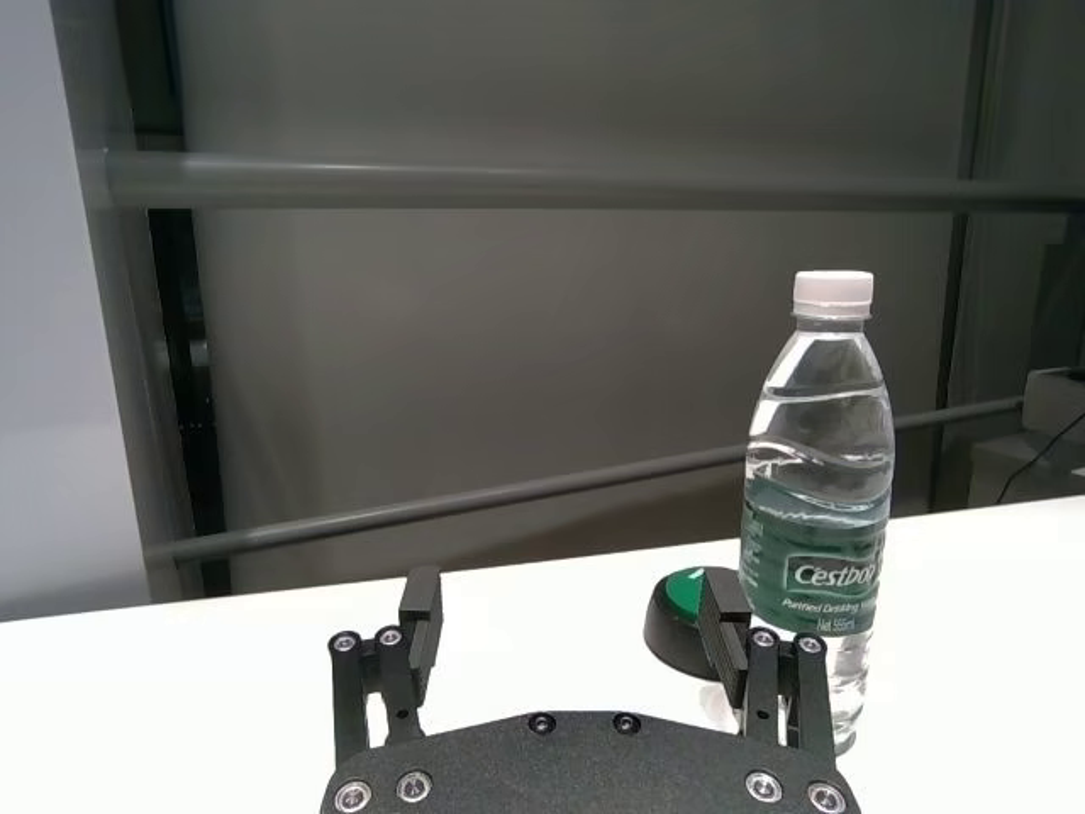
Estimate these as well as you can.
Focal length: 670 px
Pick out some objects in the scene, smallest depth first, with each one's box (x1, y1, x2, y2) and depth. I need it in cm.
clear plastic water bottle: [739, 271, 895, 753], 27.5 cm
green push button: [665, 566, 704, 622], 39.1 cm
gray box: [968, 432, 1085, 507], 91.6 cm
gray box: [1022, 368, 1085, 444], 103.0 cm

